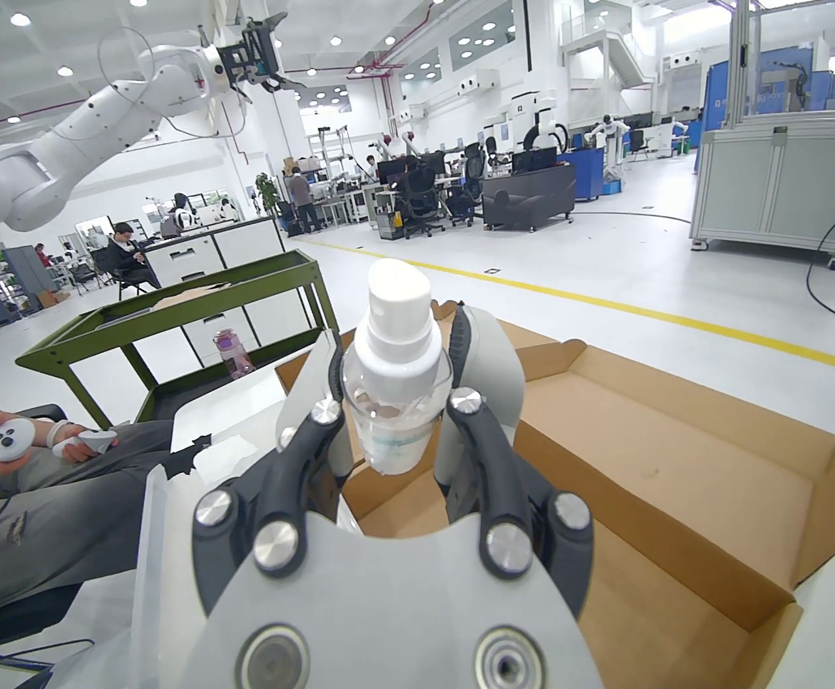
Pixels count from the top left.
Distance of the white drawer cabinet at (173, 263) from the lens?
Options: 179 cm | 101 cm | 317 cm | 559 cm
179 cm

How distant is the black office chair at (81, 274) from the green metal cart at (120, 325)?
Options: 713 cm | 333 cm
713 cm

